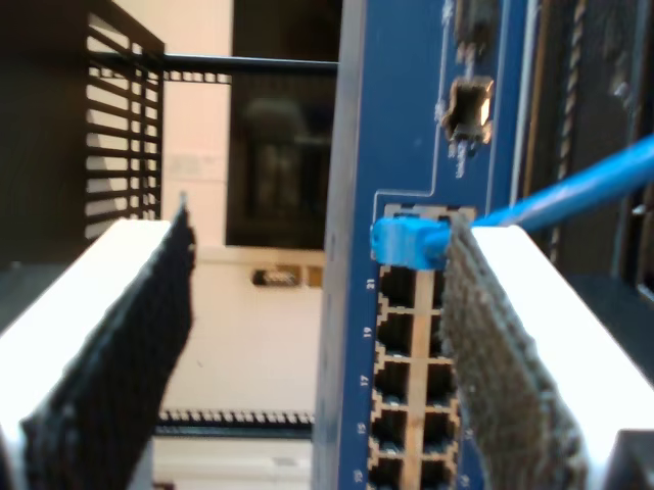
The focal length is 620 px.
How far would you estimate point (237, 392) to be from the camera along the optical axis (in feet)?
4.466

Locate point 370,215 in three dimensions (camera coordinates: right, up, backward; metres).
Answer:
(0.010, 0.008, -0.176)

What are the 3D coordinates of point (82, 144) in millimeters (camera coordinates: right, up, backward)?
(-160, 62, -397)

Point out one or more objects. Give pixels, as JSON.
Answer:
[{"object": "cable", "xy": [573, 194]}]

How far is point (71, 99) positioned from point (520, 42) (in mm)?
291

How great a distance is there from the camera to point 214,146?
1.107 m

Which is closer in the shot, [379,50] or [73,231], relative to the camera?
[379,50]

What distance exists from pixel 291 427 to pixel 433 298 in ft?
2.045

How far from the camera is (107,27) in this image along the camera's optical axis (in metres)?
0.424

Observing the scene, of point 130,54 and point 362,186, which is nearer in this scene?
point 362,186

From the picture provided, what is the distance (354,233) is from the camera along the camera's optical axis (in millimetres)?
176

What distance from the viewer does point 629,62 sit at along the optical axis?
0.163m

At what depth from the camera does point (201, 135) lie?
1.105m

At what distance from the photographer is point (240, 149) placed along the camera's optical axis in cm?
109.6

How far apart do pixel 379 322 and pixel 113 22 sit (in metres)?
0.351

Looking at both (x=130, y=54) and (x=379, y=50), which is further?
(x=130, y=54)

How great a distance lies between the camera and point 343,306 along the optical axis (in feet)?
0.599

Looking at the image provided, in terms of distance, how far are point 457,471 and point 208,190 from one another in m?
0.986
